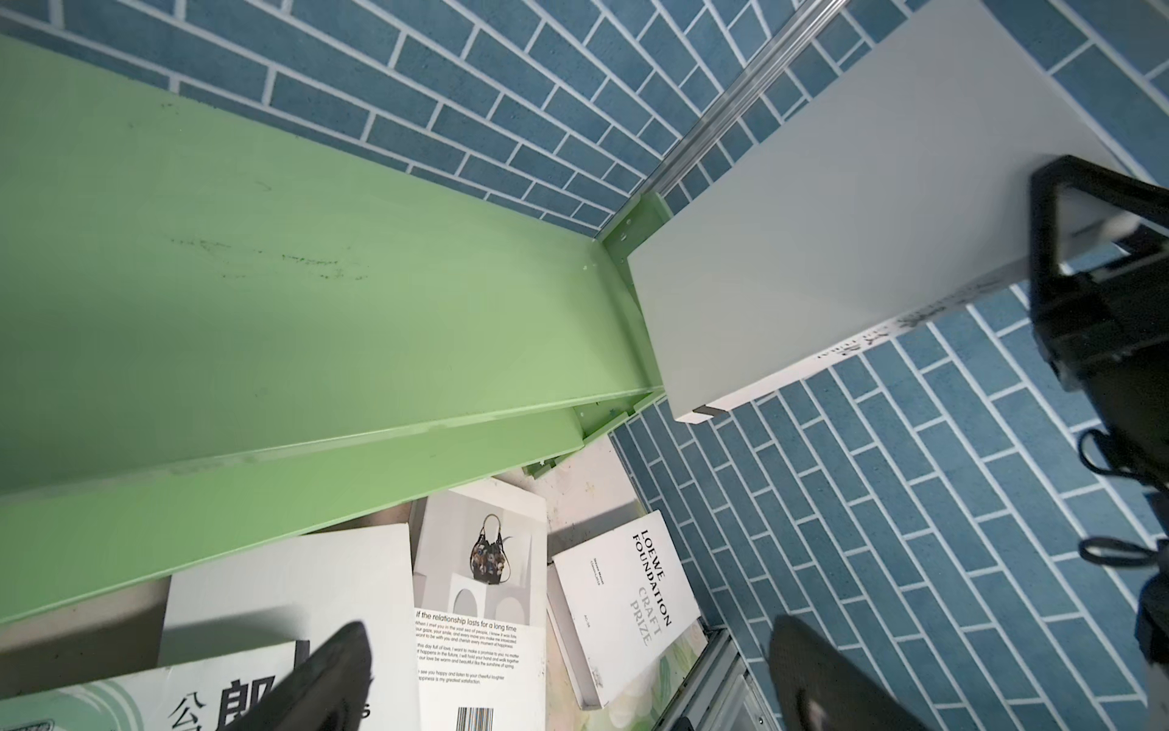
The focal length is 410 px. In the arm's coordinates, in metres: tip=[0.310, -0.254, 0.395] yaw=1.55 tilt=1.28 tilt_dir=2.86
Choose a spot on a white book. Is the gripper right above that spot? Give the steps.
White book: pixel (290, 589)
Where the gripper would land: (377, 699)
Offset right in the image ≈ -0.011 m
Offset up in the image ≈ 0.093 m
Image right, in the arm's axes = (cos(yaw), sin(yaw)) = (cos(1.55), sin(1.55)) = (0.021, 1.000)
Image up, in the arm's axes = (-sin(yaw), cos(yaw)) = (-1.000, 0.021)
Move = offset right × image right + offset up × image up = -0.011 × (0.021, 1.000) + 0.093 × (-1.000, 0.021) = (-0.093, -0.009) m
New position = tip + move = (0.310, -0.254) + (-0.093, -0.009) = (0.217, -0.263) m
Distance to move = √((-0.093)² + (-0.009)²) = 0.093 m
Lined up (within 0.02 m)? 0.093 ≥ 0.02, so no
